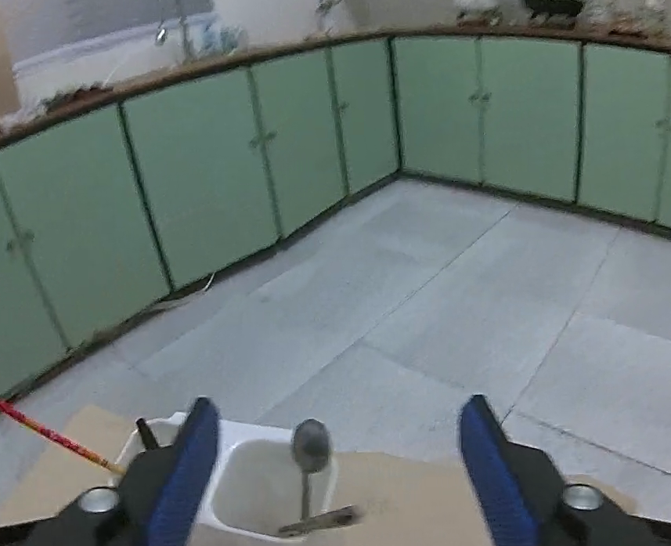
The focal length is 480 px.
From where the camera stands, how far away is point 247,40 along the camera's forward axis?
2139mm

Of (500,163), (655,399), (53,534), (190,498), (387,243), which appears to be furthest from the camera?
(500,163)

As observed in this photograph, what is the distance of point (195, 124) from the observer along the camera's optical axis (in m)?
1.503

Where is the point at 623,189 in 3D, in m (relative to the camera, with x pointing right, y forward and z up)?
(1.174, 1.691, 0.343)

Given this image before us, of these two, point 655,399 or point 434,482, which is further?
point 655,399

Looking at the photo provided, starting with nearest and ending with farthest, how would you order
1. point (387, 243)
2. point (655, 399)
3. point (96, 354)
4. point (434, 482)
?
point (434, 482) → point (655, 399) → point (96, 354) → point (387, 243)

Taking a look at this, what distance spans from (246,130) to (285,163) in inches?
9.40

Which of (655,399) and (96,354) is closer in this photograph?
(655,399)

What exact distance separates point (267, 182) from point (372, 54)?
2.759 feet

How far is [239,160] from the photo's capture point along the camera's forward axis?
1.672m

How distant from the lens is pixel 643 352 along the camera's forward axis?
3.748 feet

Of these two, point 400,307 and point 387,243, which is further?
point 387,243

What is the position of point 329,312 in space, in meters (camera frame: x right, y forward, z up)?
(-0.020, 1.522, -0.124)

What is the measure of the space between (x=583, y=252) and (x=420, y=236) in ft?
2.127

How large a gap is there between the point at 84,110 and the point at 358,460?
1281 mm

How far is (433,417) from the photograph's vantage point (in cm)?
109.2

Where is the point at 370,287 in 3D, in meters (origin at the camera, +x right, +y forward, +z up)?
(0.118, 1.617, -0.050)

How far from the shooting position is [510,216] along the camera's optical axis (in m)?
1.960

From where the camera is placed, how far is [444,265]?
5.524ft

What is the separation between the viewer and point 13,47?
1.384 metres

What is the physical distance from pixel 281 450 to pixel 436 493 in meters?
0.164

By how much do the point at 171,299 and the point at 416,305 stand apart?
877 mm

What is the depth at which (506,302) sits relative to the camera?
4.727 ft
